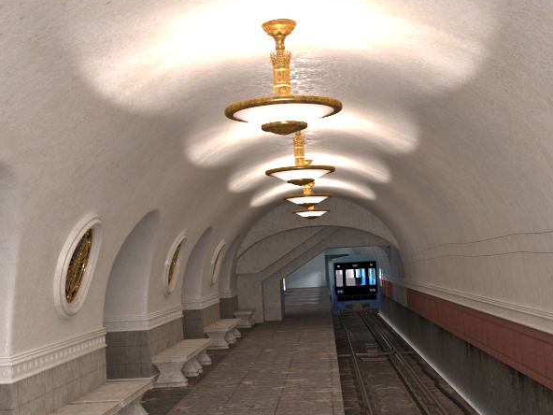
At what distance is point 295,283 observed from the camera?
6384 cm

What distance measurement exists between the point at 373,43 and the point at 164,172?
452cm

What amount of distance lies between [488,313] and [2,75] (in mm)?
9616

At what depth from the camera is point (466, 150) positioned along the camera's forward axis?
9.91 meters

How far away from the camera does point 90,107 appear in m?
7.23

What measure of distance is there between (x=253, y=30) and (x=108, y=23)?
1.66m

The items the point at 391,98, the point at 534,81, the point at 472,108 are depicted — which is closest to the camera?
the point at 534,81

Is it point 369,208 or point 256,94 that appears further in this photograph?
point 369,208

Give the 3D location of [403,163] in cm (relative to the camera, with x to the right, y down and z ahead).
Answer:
(210, -73, 1375)

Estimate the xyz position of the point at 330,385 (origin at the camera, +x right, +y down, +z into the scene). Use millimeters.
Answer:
(845, 2800, 12955)

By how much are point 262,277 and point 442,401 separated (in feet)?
38.9

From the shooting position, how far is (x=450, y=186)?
41.0 feet

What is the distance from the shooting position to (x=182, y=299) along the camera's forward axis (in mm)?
19736

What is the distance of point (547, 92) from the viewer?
6.39 metres

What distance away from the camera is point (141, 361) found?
45.0 feet

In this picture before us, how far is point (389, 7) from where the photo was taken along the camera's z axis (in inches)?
254

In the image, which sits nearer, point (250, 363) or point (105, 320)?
point (105, 320)

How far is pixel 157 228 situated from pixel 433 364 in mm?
10903

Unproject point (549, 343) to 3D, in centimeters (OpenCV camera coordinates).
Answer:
(322, 160, 971)

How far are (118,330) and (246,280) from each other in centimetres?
1425

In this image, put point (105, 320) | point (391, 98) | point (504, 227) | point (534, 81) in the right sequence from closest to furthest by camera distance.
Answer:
point (534, 81) < point (391, 98) < point (504, 227) < point (105, 320)

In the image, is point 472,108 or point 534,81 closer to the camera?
point 534,81

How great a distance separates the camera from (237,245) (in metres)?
25.4
